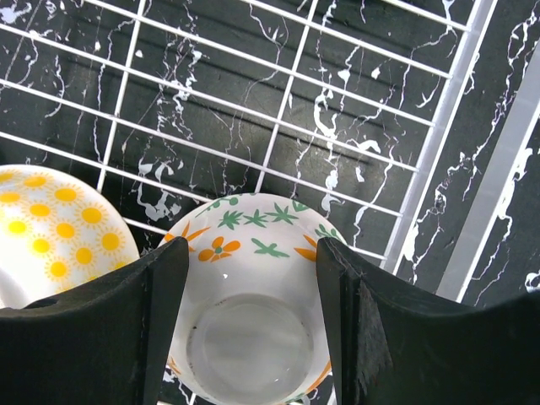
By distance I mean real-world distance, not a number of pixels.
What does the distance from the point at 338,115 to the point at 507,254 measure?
16.3 cm

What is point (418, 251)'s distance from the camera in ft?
0.79

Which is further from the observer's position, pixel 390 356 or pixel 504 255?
pixel 504 255

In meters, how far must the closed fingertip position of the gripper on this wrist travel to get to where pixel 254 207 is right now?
0.02

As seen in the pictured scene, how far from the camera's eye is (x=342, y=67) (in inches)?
8.59

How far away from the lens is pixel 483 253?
0.24 metres

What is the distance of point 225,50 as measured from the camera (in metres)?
0.21

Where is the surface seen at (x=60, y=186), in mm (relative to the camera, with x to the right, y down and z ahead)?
(-108, -10, 169)

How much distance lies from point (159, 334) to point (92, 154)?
161 millimetres

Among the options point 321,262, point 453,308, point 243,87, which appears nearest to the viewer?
point 453,308

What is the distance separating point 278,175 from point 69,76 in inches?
5.95

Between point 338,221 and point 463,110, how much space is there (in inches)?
4.50

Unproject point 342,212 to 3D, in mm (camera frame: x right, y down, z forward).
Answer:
(50, 5, 234)

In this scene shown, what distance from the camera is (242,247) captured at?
13.7cm

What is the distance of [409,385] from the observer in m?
0.07

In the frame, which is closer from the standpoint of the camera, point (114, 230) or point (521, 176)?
point (114, 230)

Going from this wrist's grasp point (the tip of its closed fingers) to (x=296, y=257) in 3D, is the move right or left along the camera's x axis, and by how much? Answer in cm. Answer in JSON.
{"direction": "right", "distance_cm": 1.9}

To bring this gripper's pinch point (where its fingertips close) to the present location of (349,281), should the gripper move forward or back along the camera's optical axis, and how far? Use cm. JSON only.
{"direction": "back", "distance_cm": 5.2}

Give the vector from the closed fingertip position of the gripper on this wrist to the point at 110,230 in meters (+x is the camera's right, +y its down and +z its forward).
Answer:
(-0.076, -0.004, 0.024)

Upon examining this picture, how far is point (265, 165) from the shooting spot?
0.23 metres

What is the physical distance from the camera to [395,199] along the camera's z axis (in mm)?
234

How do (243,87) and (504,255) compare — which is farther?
(504,255)

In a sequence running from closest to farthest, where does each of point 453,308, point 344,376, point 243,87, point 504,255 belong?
1. point 453,308
2. point 344,376
3. point 243,87
4. point 504,255

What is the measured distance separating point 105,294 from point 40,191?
11.3 cm

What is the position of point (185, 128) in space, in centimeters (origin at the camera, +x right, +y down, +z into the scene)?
(-5.7, -5.1, 22.2)

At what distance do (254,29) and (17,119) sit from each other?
6.58 inches

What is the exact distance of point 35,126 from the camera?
0.22 meters
